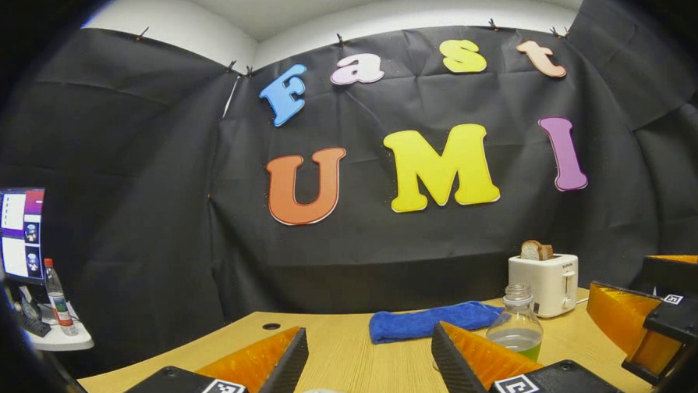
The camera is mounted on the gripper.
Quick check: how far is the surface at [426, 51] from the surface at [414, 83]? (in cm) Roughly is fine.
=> The distance is about 25 cm.
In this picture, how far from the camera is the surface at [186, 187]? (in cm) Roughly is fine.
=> Its depth is about 84 cm.
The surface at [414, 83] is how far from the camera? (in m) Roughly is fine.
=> Approximately 0.84 m.
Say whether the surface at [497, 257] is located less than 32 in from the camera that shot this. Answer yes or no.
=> Yes.
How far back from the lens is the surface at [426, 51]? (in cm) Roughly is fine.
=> That's 88 cm.
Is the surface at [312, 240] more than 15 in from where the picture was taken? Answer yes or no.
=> Yes.
